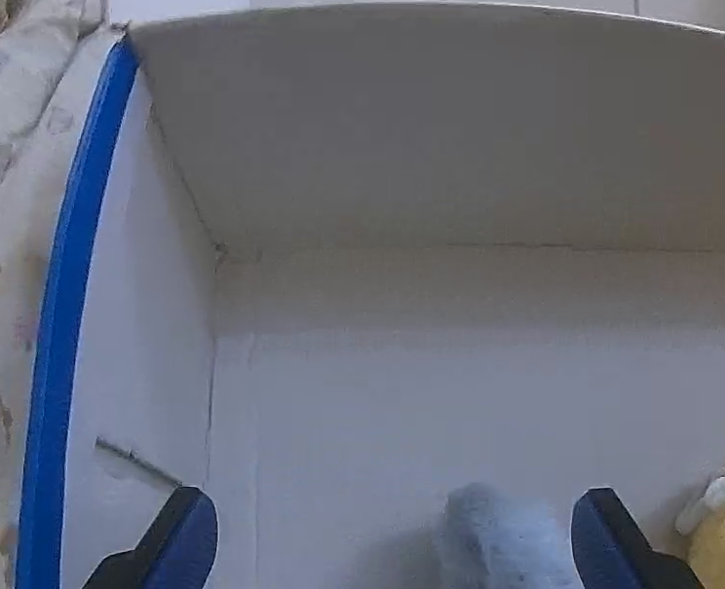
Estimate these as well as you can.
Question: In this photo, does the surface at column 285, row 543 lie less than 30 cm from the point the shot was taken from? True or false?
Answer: True

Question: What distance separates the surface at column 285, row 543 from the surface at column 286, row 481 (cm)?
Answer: Approx. 2.4 cm

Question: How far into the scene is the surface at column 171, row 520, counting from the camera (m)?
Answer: Approx. 0.098 m

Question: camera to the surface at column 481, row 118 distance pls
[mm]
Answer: Approx. 188 mm

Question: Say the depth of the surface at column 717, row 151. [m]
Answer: Approx. 0.193 m

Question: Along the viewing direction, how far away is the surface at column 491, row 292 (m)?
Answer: Approx. 0.248 m

